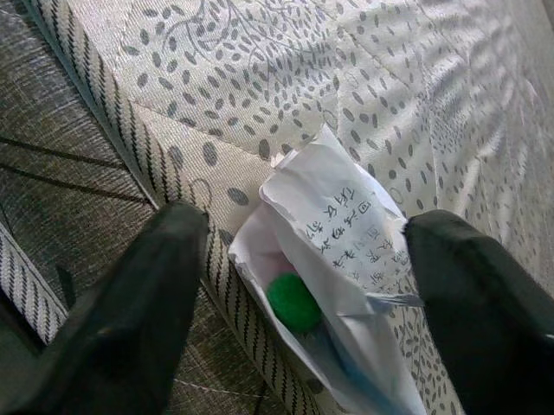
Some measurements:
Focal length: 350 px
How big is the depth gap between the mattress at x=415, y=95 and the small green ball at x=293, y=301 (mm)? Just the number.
112
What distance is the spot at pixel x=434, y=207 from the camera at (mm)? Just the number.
197
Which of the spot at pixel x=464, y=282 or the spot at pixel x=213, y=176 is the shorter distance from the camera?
spot at pixel x=464, y=282
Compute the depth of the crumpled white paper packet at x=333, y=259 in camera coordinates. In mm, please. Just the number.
103
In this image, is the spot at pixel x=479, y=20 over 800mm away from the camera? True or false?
false
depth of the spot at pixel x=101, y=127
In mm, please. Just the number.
100
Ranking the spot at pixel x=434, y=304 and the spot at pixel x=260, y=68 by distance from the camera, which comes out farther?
spot at pixel x=260, y=68
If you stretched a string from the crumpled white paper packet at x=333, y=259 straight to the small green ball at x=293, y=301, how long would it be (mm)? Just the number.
17
